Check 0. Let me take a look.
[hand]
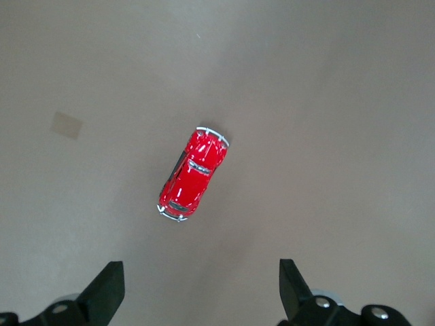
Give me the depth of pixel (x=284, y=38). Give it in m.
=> 0.305
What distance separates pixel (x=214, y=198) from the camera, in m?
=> 0.335
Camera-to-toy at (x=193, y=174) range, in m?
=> 0.291
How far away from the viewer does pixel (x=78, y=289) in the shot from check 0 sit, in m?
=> 0.334
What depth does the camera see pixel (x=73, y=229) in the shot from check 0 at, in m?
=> 0.317
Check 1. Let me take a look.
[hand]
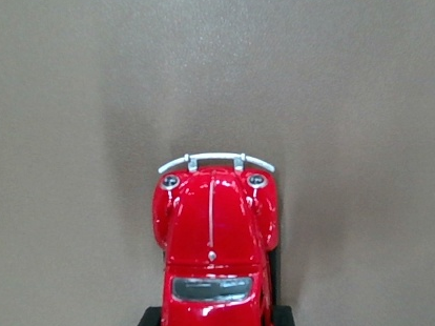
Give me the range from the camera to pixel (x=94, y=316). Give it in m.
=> 0.174
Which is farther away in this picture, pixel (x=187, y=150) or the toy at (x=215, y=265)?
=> pixel (x=187, y=150)
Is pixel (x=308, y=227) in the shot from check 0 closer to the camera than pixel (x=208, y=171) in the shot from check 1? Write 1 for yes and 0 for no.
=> 0
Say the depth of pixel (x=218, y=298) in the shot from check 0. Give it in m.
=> 0.365
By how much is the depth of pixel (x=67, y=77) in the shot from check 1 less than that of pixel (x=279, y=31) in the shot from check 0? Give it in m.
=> 0.138
